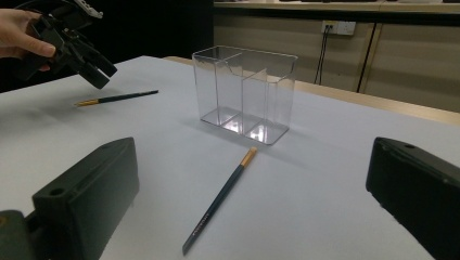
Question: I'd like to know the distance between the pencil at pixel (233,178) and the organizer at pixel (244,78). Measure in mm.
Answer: 115 millimetres

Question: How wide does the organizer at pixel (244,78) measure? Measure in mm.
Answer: 133 millimetres

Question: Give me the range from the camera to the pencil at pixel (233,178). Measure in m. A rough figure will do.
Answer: 0.25 metres

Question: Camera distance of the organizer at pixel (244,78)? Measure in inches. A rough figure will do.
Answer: 11 inches

